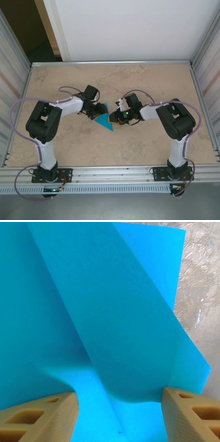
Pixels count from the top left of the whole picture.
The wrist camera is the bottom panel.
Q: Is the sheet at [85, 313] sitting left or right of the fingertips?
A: Left.
